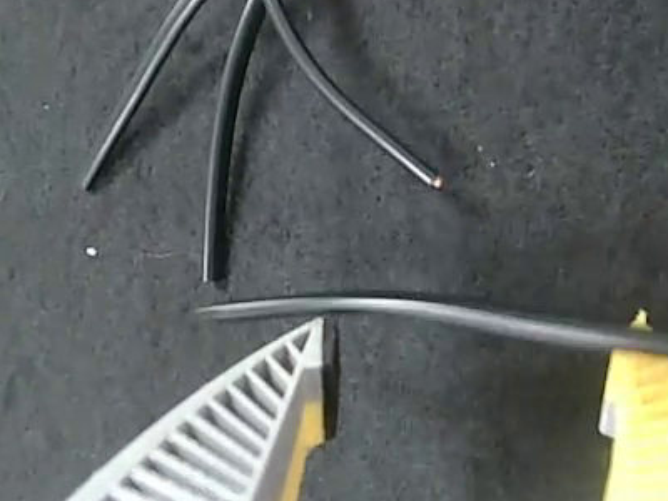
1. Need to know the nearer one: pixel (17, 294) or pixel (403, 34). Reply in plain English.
That would be pixel (403, 34).
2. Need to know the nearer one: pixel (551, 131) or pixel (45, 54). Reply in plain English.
That would be pixel (551, 131).
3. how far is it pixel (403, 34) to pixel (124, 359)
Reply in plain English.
I get 3.8 inches.
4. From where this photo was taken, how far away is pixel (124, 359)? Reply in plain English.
Depth: 7.1 inches.
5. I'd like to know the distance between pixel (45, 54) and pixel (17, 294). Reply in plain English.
Just about 2.5 inches.
